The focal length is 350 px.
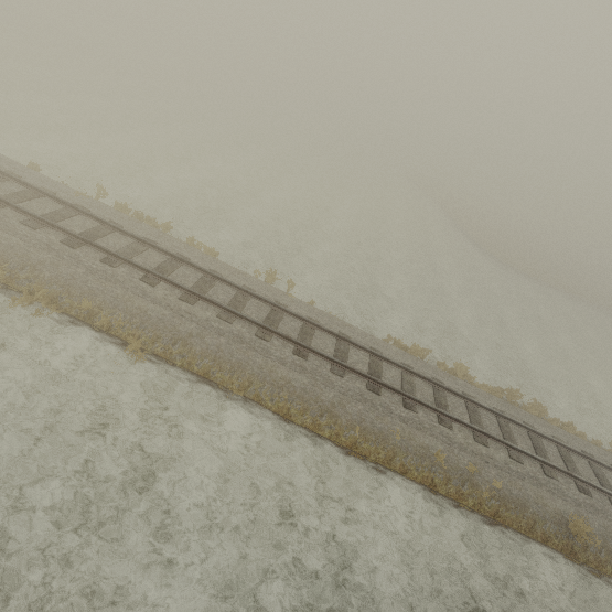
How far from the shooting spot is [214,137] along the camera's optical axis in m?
33.8

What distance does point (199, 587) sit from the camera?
22.6ft

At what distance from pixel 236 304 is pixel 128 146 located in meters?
17.9

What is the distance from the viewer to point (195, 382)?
10.5 meters

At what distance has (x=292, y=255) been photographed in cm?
2020

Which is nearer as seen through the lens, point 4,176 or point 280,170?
point 4,176

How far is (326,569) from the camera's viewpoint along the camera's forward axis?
26.2 ft

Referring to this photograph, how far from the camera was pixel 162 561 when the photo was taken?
6979 mm

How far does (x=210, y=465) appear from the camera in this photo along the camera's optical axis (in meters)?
8.87

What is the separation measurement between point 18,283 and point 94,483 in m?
6.62

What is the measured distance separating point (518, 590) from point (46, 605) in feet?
36.4

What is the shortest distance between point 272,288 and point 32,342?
8.32 meters

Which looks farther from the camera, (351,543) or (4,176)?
(4,176)

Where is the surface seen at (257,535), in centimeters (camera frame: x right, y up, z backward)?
(-111, -527, -801)

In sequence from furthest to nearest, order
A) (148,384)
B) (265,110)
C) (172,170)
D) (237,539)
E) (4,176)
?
(265,110) > (172,170) > (4,176) > (148,384) > (237,539)

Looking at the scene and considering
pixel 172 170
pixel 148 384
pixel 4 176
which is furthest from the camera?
pixel 172 170

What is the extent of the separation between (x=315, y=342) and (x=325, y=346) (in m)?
0.41

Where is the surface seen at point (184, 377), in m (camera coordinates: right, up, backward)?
(-3.61, -2.14, -10.51)

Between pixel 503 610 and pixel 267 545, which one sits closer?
pixel 267 545

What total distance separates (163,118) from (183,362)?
29.5 meters
